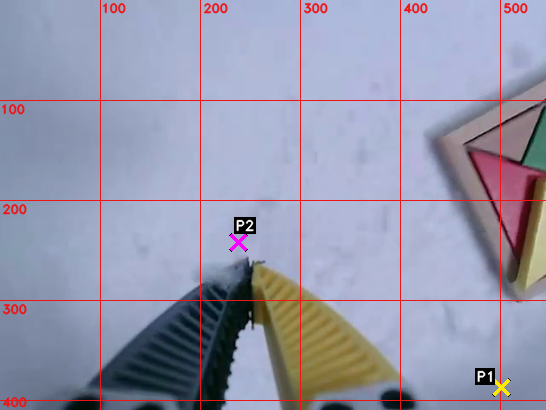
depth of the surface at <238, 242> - 10in
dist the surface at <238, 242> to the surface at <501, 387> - 8in
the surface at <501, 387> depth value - 11in
